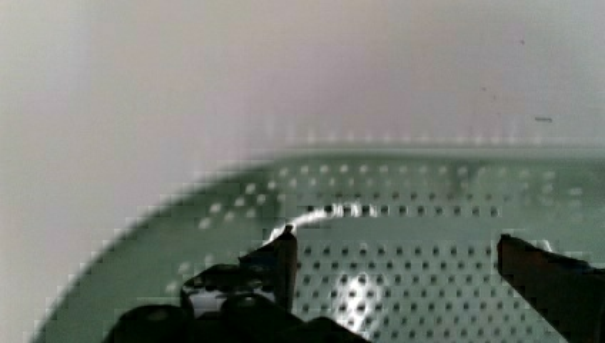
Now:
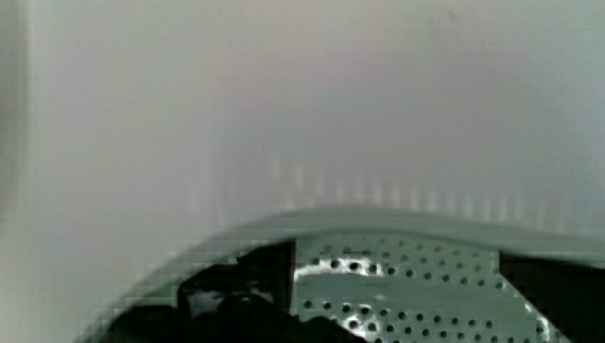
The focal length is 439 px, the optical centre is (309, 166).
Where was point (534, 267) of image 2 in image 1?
on the gripper
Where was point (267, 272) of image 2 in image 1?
on the gripper
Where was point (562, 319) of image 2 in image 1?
on the gripper
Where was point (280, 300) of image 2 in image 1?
on the gripper
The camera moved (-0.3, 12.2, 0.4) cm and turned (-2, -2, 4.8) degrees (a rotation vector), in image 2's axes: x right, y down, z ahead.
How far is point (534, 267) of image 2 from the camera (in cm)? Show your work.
Same point in image 1: it moves with the camera, so can't triangulate
Depth by eye ≈ 14.9 cm
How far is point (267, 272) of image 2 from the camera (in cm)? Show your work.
Same point in image 1: it moves with the camera, so can't triangulate
Depth by eye ≈ 12.3 cm
